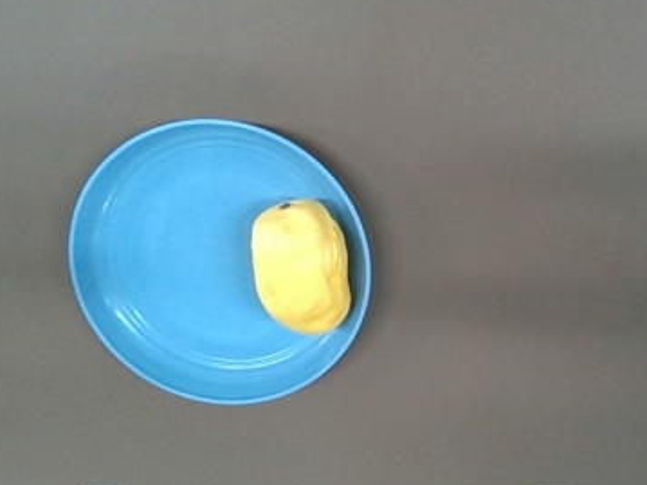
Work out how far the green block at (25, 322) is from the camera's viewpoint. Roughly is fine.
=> Green block not found.
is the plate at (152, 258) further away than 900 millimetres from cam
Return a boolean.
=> False
